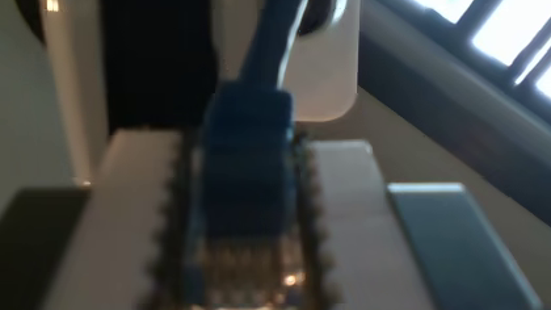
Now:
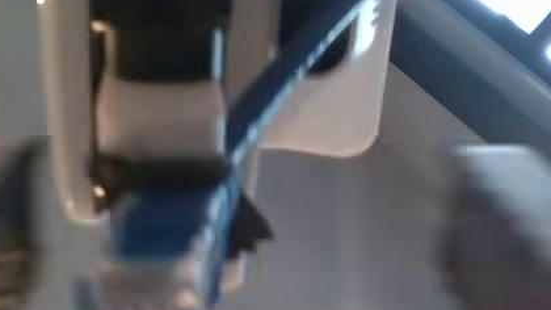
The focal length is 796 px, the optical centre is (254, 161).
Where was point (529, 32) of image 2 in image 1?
[455, 22]
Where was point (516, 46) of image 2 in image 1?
[444, 38]
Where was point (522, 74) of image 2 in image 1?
[452, 63]
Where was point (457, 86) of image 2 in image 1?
[390, 79]
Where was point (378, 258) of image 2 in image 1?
hidden
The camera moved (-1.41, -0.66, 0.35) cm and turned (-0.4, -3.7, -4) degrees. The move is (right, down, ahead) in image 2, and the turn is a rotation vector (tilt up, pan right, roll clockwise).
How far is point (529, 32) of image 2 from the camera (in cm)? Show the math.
Same point in image 1: (455, 22)
Lens distortion: small
With the camera's turn undone = (455, 22) rotated by (0.4, 3.7, 4) degrees = (521, 30)
Shift in x = 521 − 529 = -8 px, too small to triangulate
Depth by eye ≈ 195.0 cm
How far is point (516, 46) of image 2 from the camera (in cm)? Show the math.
Same point in image 1: (444, 38)
Lens distortion: small
With the camera's turn undone = (444, 38) rotated by (0.4, 3.7, 4) degrees = (508, 46)
Shift in x = 508 − 516 = -8 px, too small to triangulate
Depth by eye ≈ 196.7 cm
